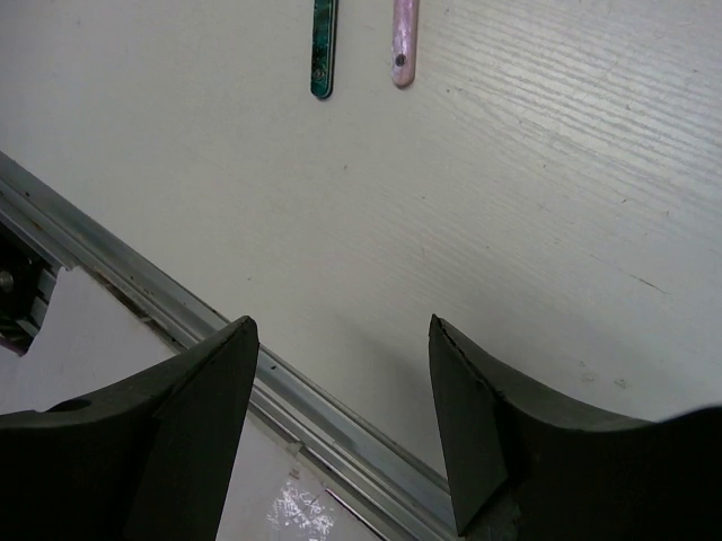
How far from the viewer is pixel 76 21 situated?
0.335 m

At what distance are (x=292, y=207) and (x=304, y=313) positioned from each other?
69 mm

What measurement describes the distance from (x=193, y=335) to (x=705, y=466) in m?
0.340

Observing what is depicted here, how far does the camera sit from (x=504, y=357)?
243 millimetres

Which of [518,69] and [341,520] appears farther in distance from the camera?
[341,520]

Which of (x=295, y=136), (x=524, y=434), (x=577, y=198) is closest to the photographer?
(x=524, y=434)

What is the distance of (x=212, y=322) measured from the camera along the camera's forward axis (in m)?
0.326

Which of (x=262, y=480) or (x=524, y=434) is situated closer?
(x=524, y=434)

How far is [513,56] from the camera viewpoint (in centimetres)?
22.1

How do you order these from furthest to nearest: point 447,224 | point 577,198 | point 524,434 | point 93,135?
1. point 93,135
2. point 447,224
3. point 577,198
4. point 524,434

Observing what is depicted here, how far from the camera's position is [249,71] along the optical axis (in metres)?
0.282

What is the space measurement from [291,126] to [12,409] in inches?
15.92

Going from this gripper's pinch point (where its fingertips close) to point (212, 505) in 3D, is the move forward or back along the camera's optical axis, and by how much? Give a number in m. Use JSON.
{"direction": "back", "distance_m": 0.045}

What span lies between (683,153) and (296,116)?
0.676 ft

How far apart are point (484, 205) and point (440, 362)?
0.132m

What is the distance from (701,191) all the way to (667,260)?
34 millimetres

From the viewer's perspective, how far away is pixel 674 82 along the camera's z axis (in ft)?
0.647

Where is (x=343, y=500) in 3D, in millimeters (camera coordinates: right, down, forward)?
(-12, 150, 294)

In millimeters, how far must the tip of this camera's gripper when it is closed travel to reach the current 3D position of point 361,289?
123

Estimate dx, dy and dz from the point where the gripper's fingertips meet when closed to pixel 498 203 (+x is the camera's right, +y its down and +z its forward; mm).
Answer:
(79, -56, 84)

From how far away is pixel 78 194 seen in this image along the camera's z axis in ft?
1.184

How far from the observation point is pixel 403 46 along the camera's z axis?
236 millimetres

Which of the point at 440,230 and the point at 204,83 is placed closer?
the point at 440,230

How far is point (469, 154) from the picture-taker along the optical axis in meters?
0.236

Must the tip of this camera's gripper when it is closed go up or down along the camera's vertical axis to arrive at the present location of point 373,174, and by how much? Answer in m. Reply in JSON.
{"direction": "up", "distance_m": 0.077}

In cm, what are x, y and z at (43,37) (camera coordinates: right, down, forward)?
(-25.6, -19.3, 35.2)

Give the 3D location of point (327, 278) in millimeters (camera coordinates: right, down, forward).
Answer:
(-21, 1, 280)
